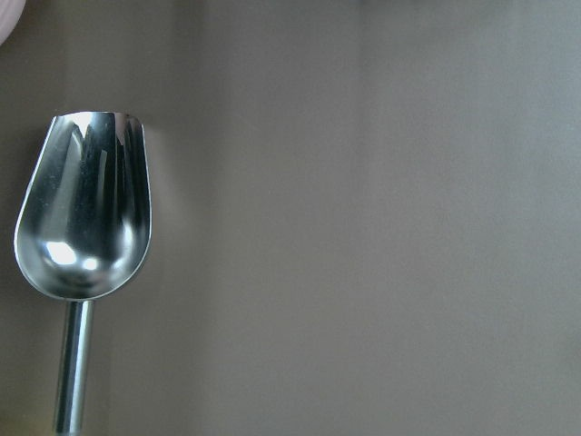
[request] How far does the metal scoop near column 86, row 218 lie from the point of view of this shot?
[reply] The camera is 32.4cm from the metal scoop near column 86, row 218.
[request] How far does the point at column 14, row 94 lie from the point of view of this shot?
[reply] The camera is 33.9cm from the point at column 14, row 94.
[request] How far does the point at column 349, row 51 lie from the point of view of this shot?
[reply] The camera is 34.6cm from the point at column 349, row 51.
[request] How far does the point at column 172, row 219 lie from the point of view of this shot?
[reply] The camera is 34.6cm from the point at column 172, row 219.
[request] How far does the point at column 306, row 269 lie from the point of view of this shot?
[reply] The camera is 35.1cm from the point at column 306, row 269.
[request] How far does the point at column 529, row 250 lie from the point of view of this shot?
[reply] The camera is 35.5cm from the point at column 529, row 250.
